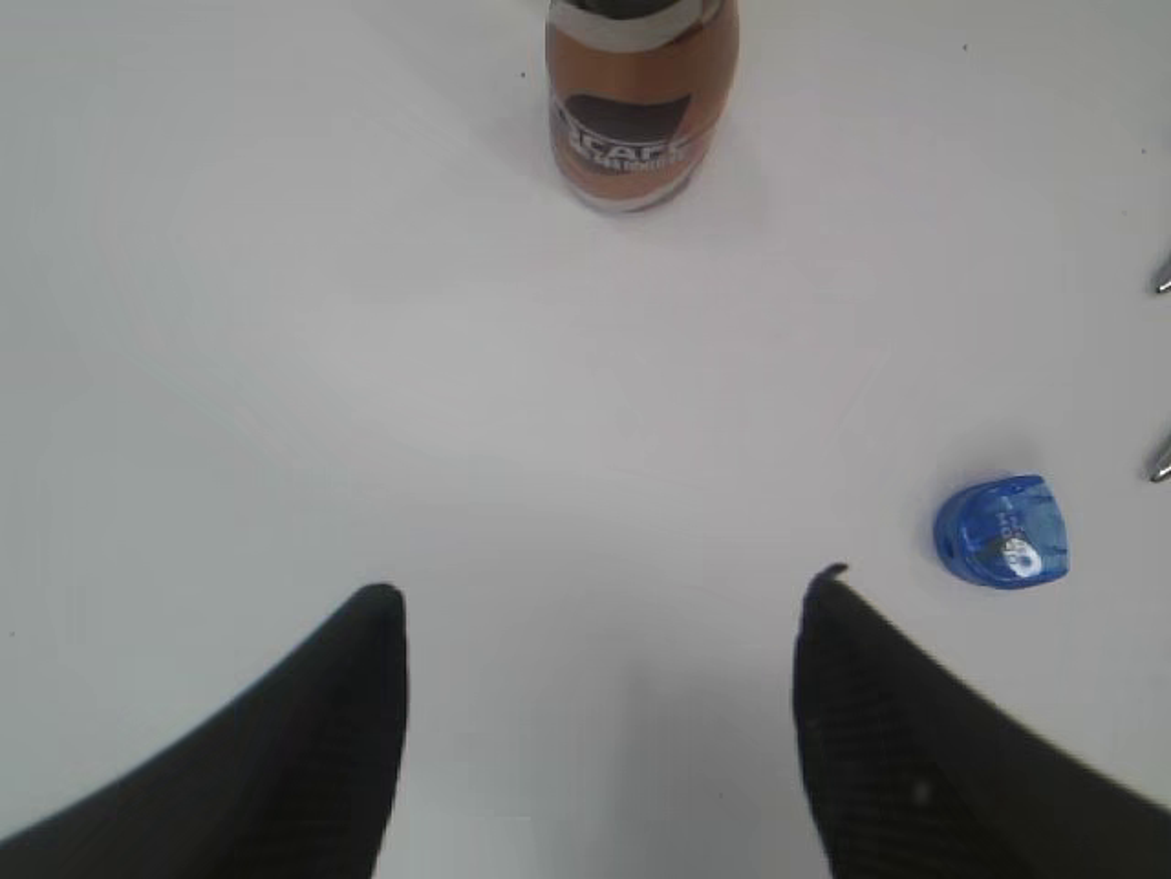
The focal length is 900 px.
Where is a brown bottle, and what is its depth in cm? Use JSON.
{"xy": [641, 68], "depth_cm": 23.8}
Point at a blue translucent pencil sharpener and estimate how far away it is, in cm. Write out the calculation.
Position in the image: (1001, 530)
Edges: (988, 484), (1012, 588)
Apparent span = sqrt((1012 - 988)^2 + (588 - 484)^2) = 107 px
True span ≈ 3.5 cm
Distance from the camera = focal length * true span / apparent span = 900 * 3.5 / 107 = 29.4 cm
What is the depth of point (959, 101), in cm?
34.2
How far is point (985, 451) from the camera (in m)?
0.329
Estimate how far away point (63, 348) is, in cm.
32.9
